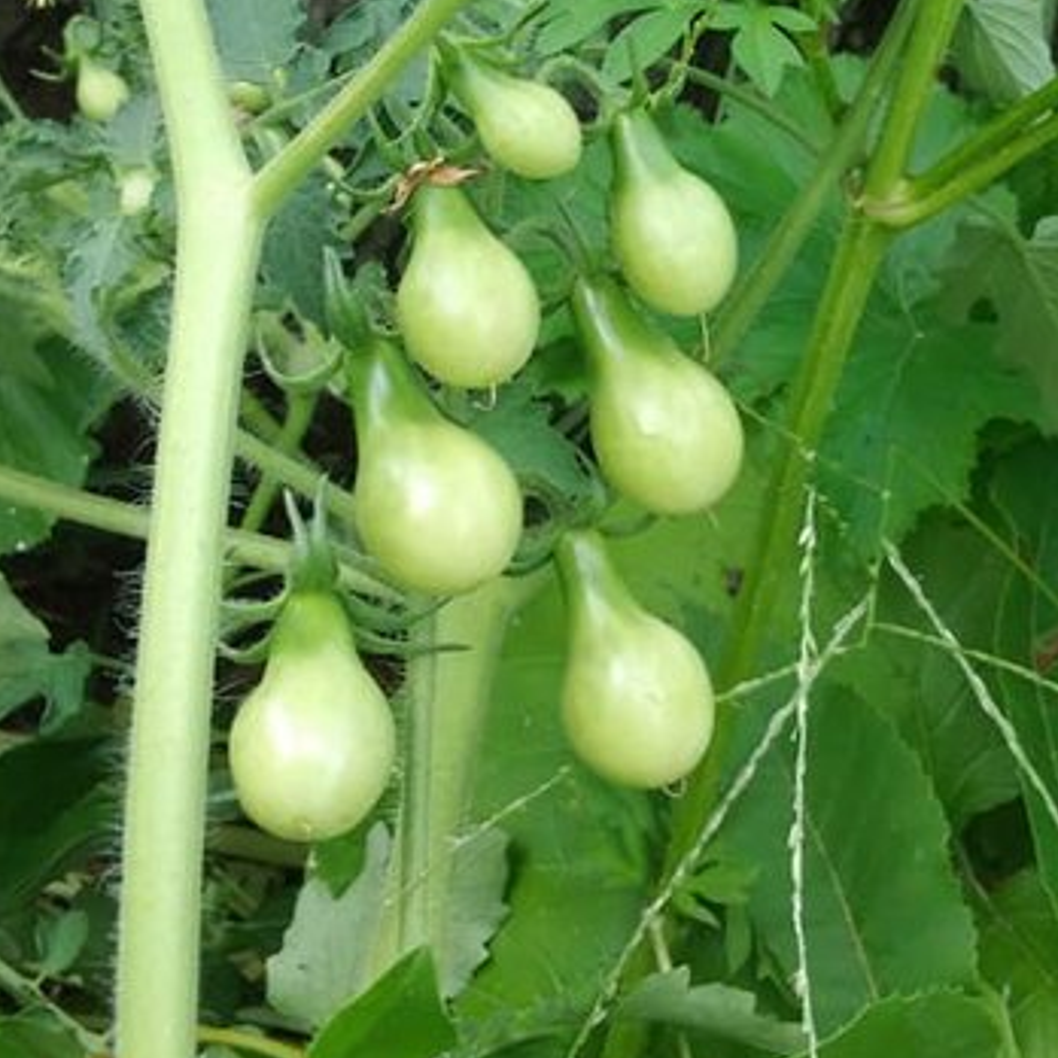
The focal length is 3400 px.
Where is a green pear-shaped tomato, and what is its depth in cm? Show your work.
Location: (627, 676)
Edges: (573, 533), (664, 785)
Size in the image = √((664 - 573)² + (785 - 533)²) = 268 px
True size ≈ 4.4 cm
Distance = focal length × true size / size in the image = 3400 × 4.4 / 268 = 55.8 cm
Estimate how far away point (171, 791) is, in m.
0.503
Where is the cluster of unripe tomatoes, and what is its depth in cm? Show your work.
Location: (478, 490)
Edges: (326, 837), (636, 107)
Size in the image = √((636 - 326)² + (837 - 107)²) = 793 px
True size ≈ 12.4 cm
Distance = focal length × true size / size in the image = 3400 × 12.4 / 793 = 53.2 cm
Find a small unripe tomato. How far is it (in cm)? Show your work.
Location: (311, 731)
Edges: (305, 840), (320, 591)
Size in the image = √((320 - 305)² + (840 - 591)²) = 249 px
True size ≈ 3.8 cm
Distance = focal length × true size / size in the image = 3400 × 3.8 / 249 = 51.9 cm
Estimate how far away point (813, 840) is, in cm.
67.8
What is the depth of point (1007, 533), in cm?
76.1
